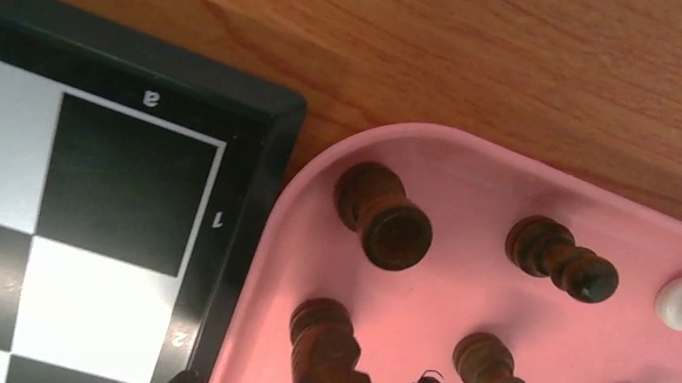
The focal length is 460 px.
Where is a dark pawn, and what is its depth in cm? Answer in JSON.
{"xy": [542, 249], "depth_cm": 11.2}
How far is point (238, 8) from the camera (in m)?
0.101
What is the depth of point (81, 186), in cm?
9.6
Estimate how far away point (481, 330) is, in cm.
13.0
